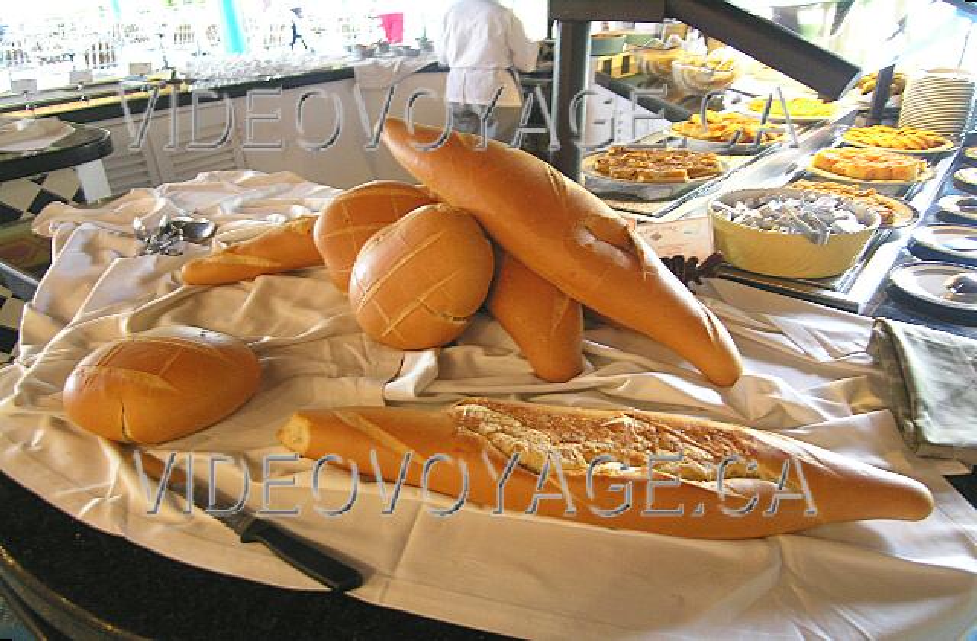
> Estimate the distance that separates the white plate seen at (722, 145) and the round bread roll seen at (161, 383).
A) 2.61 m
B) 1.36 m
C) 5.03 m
B
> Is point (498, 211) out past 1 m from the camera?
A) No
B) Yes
A
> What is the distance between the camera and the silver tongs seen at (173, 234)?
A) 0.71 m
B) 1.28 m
B
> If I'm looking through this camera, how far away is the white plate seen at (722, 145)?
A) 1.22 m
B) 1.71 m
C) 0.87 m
B
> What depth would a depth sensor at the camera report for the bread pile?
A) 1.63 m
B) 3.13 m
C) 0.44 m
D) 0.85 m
D
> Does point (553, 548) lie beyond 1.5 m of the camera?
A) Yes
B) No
B
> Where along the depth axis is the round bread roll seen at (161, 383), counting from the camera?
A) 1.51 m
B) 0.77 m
B
